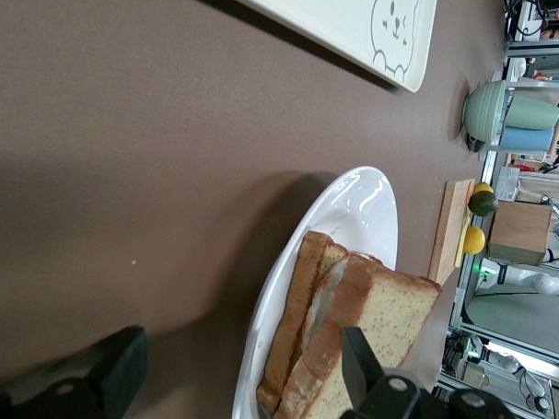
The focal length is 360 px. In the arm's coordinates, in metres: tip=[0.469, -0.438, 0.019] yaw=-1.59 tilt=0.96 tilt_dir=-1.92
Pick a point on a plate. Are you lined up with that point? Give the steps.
Plate: at (355, 211)
Going straight down, the gripper lands at: (205, 316)
Offset right in the image ≈ 0.134 m
Offset up in the image ≈ 0.017 m
Image right, in the arm's axes = (cos(yaw), sin(yaw)) = (cos(-1.59), sin(-1.59)) = (-0.019, -1.000)
Image up, in the arm's axes = (-sin(yaw), cos(yaw)) = (1.000, -0.019)
Move = offset right × image right + offset up × image up = 0.134 × (-0.019, -1.000) + 0.017 × (1.000, -0.019) = (0.014, -0.134) m
Target = tip + move = (0.469, -0.438) + (0.014, -0.134) = (0.483, -0.572) m
Distance to move = √(0.014² + (-0.134)²) = 0.135 m
Lined up (within 0.02 m)? 0.135 ≥ 0.02, so no
